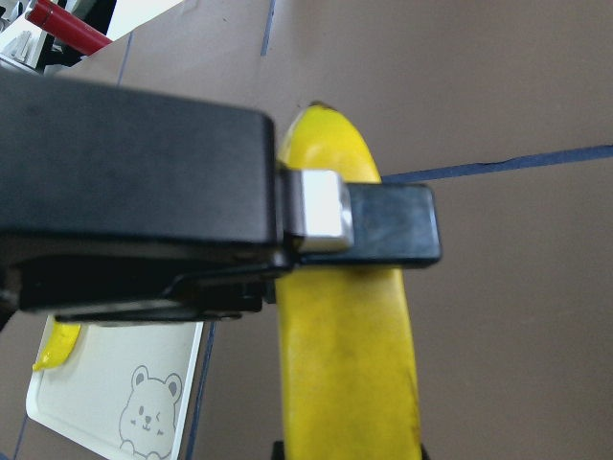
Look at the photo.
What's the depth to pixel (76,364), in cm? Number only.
64.6

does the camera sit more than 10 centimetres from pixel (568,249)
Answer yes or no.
Yes.

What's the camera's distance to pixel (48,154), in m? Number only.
0.070

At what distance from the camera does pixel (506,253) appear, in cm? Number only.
33.0

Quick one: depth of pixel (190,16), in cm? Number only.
74.5

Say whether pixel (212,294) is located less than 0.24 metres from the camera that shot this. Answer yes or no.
Yes.

